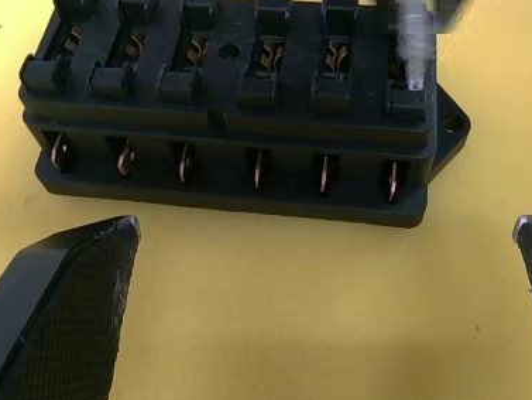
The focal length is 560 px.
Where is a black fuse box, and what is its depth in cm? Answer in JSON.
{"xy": [264, 103], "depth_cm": 12.3}
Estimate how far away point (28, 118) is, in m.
0.13
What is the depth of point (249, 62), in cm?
13.1
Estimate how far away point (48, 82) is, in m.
0.13
